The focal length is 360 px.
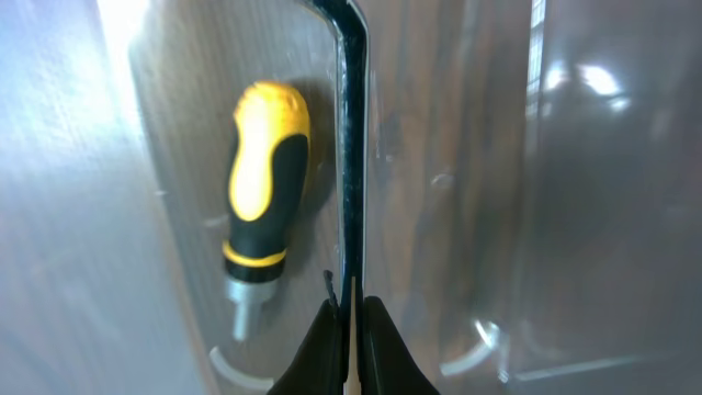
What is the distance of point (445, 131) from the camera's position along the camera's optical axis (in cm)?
15.0

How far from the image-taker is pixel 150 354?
0.185 metres

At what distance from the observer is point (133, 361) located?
0.609 ft

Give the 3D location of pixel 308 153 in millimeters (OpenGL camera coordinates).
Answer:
(-15, 16, -137)

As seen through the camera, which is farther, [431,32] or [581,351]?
[581,351]

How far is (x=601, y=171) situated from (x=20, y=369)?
30.4cm

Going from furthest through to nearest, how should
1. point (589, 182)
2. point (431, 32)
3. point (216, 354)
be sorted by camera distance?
point (216, 354), point (589, 182), point (431, 32)

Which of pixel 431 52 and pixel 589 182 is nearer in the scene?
pixel 431 52

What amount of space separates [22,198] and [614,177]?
0.264m

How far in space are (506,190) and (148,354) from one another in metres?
0.197

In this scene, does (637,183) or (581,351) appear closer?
(637,183)

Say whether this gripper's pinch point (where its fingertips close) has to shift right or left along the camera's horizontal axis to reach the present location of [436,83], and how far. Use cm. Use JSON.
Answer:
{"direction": "right", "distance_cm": 3.6}

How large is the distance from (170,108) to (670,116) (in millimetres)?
211

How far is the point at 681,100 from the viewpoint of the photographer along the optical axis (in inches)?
5.89

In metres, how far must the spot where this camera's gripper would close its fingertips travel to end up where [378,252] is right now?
0.075

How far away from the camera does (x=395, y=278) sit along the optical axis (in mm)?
173

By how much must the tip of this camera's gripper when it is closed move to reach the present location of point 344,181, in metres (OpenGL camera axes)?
(-0.001, 0.041, -0.062)

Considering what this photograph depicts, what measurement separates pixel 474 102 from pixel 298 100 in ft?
0.238

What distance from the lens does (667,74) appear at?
14.5 centimetres

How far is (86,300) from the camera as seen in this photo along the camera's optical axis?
172mm

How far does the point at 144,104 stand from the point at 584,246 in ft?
0.682

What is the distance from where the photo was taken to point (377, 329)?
76 mm

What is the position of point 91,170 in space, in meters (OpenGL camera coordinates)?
(-0.110, 0.011, -0.151)

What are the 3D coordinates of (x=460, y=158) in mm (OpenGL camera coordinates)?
(49, 16, -154)

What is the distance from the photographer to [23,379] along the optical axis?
0.187 metres

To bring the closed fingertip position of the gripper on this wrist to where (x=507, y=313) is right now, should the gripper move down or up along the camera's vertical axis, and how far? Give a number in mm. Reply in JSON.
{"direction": "down", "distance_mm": 25}

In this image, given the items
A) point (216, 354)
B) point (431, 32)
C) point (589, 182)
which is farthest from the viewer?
point (216, 354)
